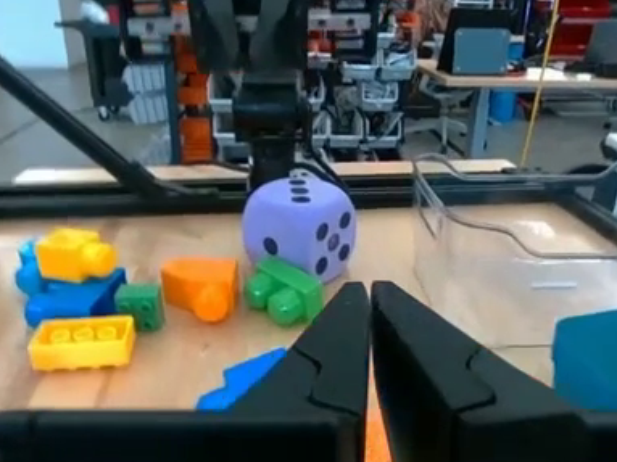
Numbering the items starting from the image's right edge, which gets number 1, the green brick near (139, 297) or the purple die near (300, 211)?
the purple die

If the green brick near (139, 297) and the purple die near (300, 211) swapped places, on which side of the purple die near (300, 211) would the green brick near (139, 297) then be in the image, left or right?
right

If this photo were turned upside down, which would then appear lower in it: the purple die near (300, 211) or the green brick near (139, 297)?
the purple die

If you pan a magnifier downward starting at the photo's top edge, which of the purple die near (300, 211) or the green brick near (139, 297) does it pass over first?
the purple die

